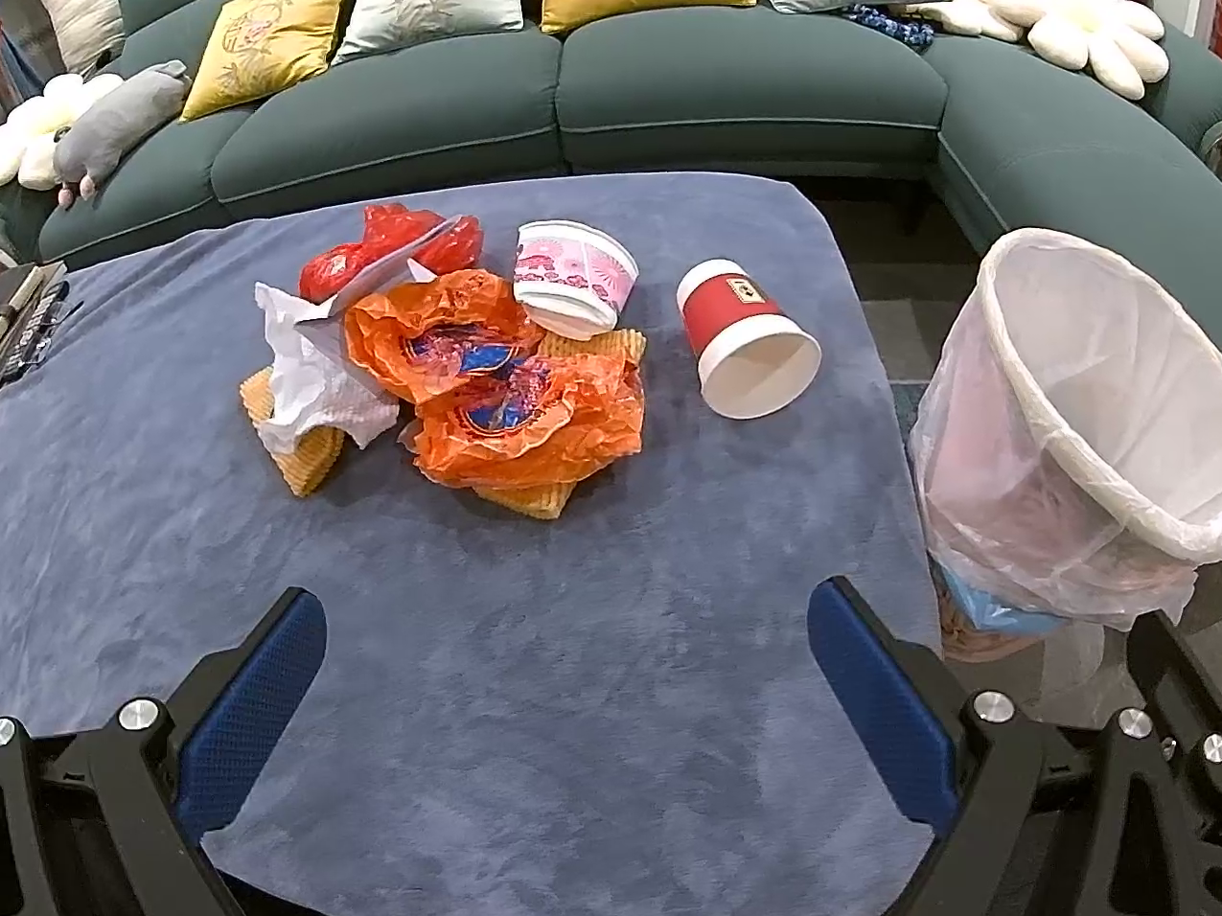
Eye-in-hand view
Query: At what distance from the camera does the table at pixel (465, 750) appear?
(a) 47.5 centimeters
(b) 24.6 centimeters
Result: b
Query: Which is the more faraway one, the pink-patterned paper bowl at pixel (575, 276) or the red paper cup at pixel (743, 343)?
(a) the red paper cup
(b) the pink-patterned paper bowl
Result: b
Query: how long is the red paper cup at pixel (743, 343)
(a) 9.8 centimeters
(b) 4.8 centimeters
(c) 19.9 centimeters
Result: a
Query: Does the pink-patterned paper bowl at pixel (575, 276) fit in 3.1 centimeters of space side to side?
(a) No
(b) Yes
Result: a
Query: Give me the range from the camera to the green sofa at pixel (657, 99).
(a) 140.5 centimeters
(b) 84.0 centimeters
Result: b
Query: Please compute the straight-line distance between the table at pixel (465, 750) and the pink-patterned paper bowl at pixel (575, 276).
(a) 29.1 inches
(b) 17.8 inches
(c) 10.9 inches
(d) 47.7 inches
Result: c
